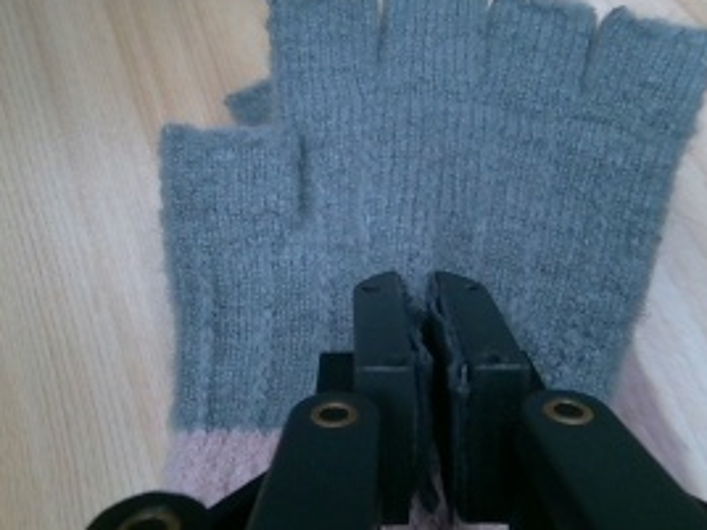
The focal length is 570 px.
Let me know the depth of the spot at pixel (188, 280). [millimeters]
Estimated at 109 millimetres.
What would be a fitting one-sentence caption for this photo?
A black gripper hovers over grey knitted fingerless gloves with pink cuffs.
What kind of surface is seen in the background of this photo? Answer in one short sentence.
It is a light surface with a wood-grain look.
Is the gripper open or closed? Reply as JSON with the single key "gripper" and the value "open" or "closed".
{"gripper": "closed"}
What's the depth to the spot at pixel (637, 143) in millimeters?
99 millimetres or so.
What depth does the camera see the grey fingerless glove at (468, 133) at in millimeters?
Roughly 104 millimetres from the viewpoint.
